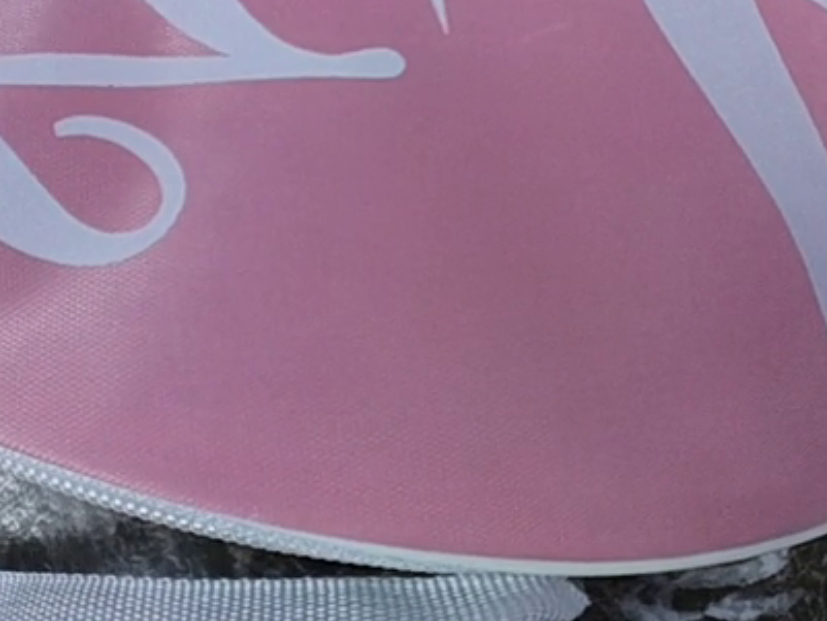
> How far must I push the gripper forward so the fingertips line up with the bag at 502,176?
1 in
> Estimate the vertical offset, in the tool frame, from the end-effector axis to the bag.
up 2 in
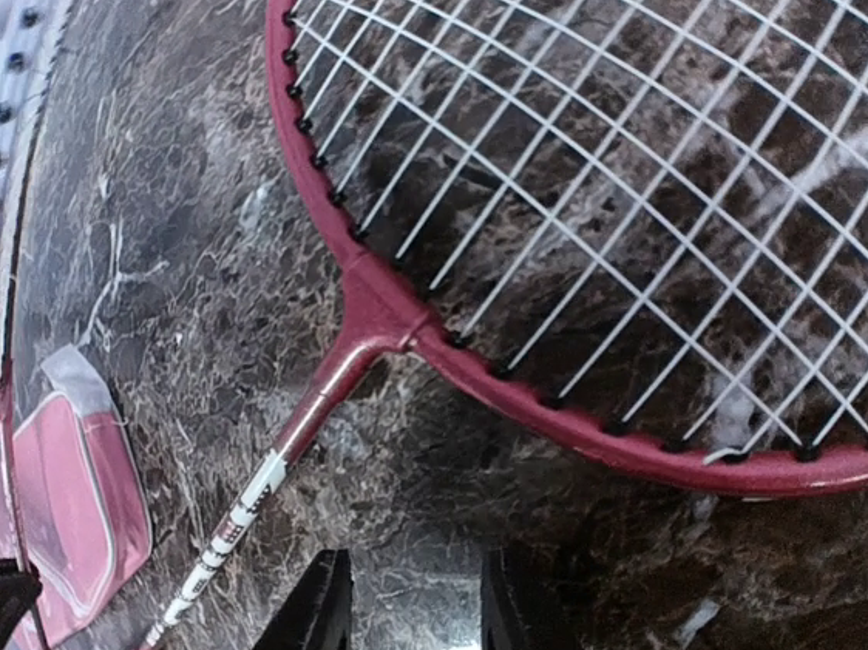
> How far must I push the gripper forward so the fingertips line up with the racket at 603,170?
1 in
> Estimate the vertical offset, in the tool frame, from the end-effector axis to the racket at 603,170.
up 3 in
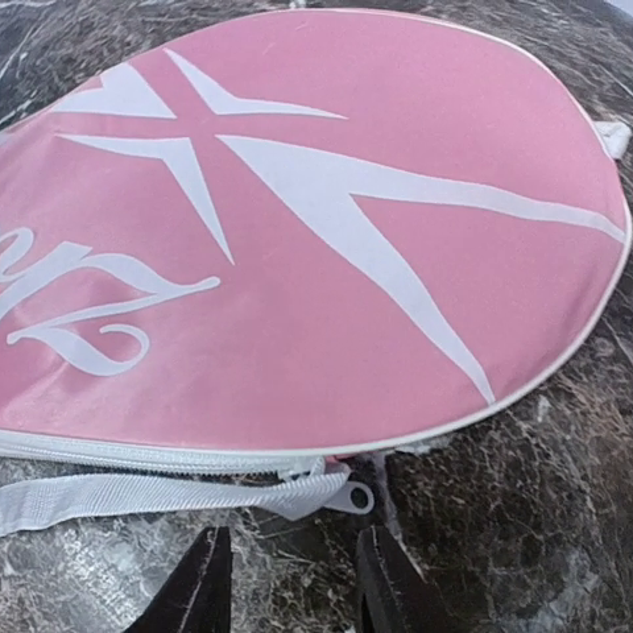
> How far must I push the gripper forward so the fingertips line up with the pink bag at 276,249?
4 in
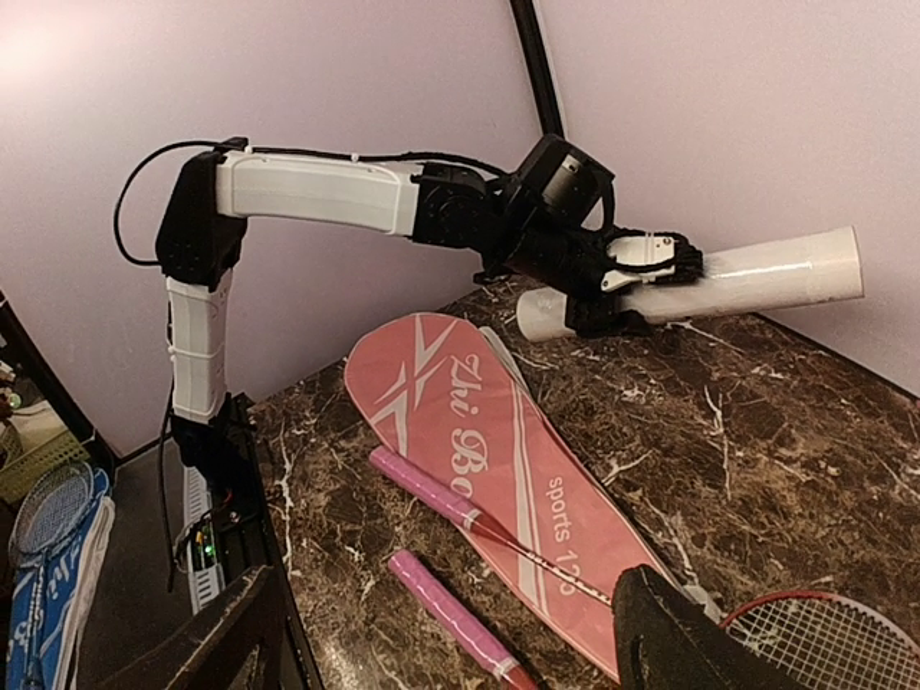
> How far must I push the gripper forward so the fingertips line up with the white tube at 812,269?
11 in
